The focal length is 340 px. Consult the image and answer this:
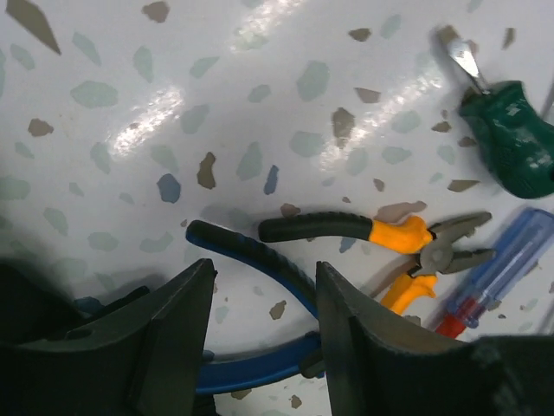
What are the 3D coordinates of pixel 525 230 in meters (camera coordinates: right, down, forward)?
(0.143, 0.012, 0.197)

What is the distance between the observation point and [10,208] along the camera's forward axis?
17.2cm

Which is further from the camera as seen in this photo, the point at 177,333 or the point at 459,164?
the point at 459,164

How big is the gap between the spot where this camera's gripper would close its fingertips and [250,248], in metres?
0.025

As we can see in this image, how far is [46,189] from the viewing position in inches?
6.71

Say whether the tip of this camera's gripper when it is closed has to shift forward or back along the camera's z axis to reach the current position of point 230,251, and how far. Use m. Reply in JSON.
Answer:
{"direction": "forward", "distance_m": 0.021}

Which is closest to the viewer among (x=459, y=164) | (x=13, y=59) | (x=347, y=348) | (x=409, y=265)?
(x=347, y=348)

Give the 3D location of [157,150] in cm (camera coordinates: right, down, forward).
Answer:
(-6.3, -3.0, 16.9)

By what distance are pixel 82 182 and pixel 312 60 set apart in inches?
5.14

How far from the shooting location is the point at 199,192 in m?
0.179

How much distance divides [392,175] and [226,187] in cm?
9.1

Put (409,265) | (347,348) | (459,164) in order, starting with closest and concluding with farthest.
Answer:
(347,348) < (459,164) < (409,265)

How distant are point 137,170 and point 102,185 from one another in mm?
20

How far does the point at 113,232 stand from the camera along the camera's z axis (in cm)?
18.3

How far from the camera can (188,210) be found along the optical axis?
182mm

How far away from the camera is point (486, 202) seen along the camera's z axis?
19.8 cm

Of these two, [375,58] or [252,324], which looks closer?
[375,58]

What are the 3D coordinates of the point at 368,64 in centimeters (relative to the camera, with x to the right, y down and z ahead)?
(4.2, -7.1, 16.4)

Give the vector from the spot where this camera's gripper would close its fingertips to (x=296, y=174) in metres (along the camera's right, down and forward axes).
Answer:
(0.016, -0.044, 0.033)

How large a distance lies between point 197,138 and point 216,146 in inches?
0.40

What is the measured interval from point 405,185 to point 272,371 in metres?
0.136

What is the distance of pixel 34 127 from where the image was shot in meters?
0.160

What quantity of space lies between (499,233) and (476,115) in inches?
3.33

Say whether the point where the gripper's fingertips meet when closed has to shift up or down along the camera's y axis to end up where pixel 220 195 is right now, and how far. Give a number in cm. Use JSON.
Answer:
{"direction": "up", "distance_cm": 3.3}

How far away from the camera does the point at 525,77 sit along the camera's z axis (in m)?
0.174

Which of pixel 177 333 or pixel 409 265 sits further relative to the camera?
pixel 409 265

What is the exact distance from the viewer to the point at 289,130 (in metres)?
0.172
